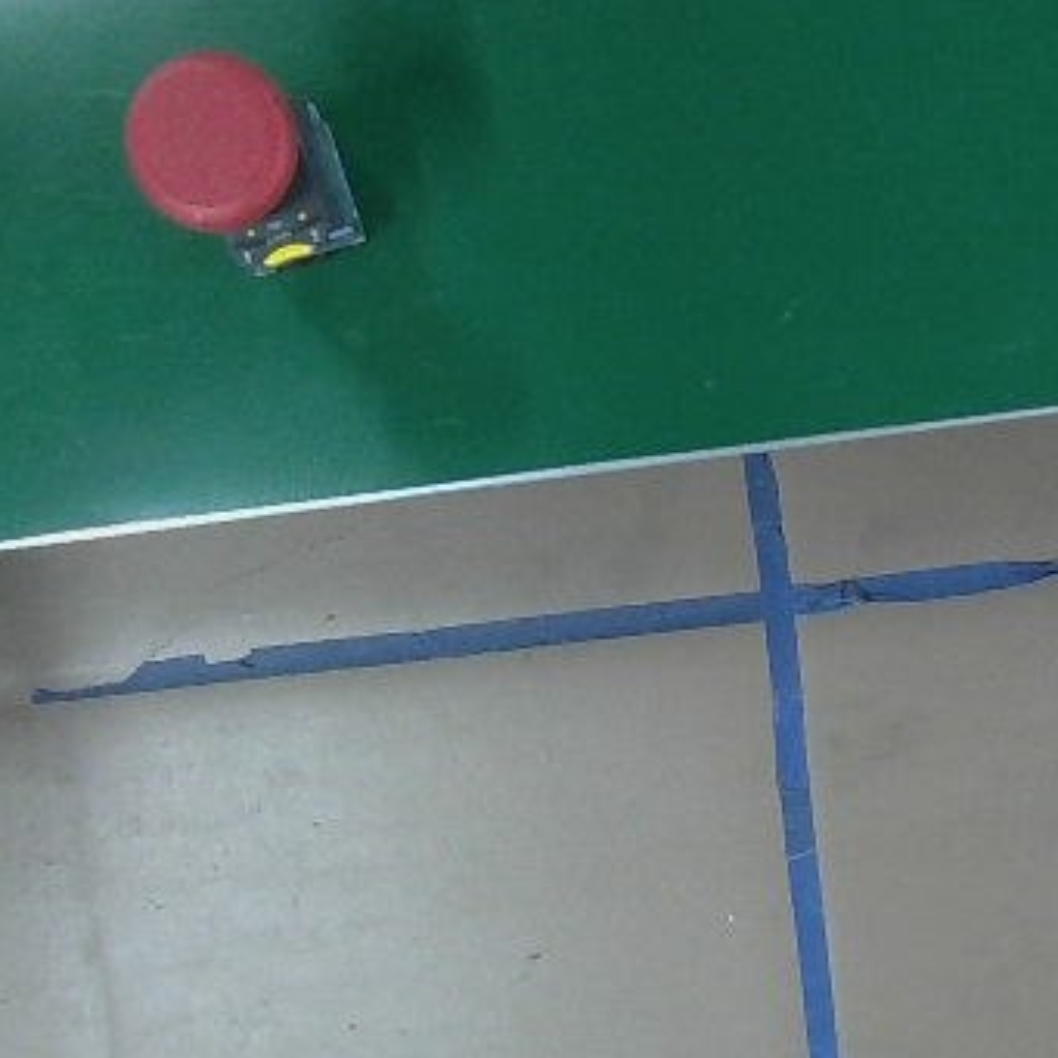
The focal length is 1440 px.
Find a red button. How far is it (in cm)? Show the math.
Position in the image: (209, 131)
Opposite edges: (212, 54), (212, 231)
Apparent size = 231 - 54 = 177 px
True size ≈ 3.9 cm
Distance from the camera = focal length · true size / apparent size = 1440 · 3.9 / 177 = 31.7 cm
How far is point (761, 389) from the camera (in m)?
0.392
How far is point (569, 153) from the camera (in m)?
0.390
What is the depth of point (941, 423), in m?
0.393
